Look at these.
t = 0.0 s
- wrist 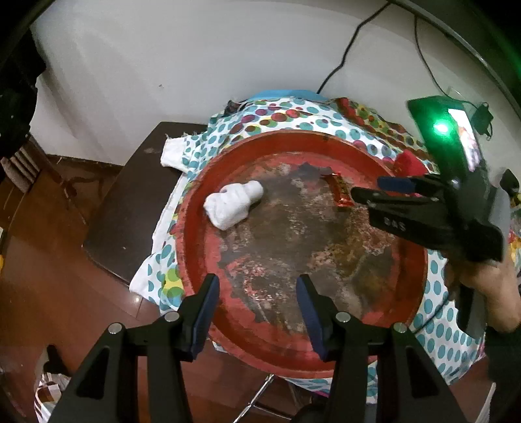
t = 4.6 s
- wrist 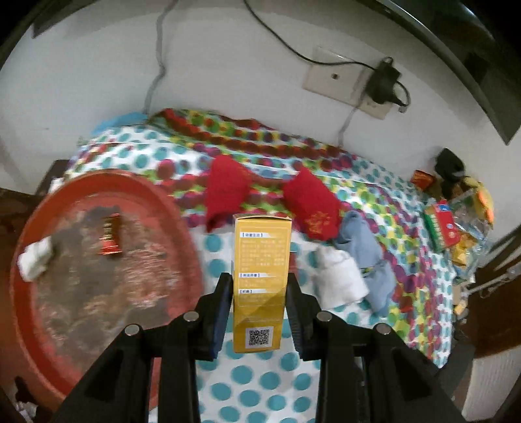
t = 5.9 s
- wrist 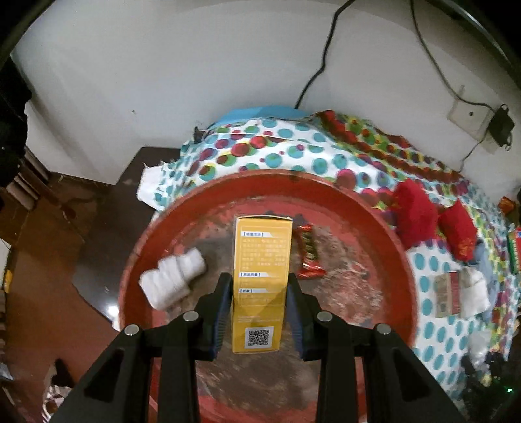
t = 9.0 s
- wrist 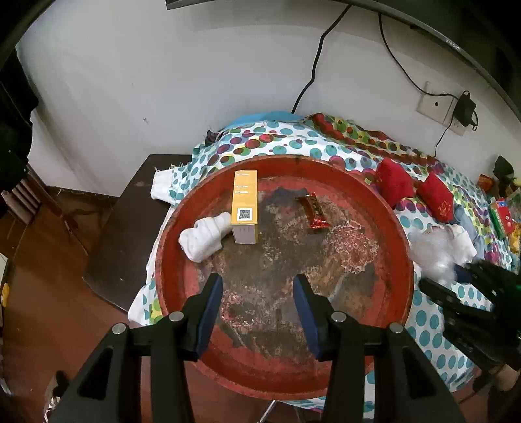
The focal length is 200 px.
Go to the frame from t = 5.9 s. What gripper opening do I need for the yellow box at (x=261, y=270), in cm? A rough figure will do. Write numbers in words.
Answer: Three centimetres
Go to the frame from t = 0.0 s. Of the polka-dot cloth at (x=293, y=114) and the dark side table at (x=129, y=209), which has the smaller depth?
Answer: The polka-dot cloth
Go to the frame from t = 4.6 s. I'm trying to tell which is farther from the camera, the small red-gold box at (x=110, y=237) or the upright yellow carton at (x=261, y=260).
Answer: The small red-gold box
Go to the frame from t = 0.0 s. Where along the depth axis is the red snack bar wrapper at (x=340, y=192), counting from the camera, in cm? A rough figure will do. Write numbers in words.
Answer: Twenty-five centimetres
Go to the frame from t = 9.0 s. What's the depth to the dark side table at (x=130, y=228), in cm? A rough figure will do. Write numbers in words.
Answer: Forty-five centimetres
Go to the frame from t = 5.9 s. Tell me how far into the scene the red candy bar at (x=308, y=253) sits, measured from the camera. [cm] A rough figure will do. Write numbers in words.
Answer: Twenty centimetres
